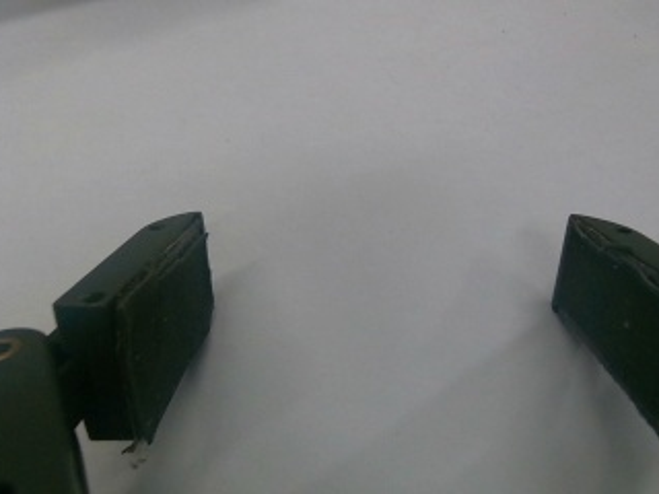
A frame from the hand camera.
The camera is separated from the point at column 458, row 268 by 109mm.
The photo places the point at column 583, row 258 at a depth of 79mm.
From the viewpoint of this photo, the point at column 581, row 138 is 133mm away.
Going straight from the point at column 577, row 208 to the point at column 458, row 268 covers 40mm.
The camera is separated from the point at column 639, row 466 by 83mm.
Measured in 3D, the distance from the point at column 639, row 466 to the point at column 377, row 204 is 81mm.
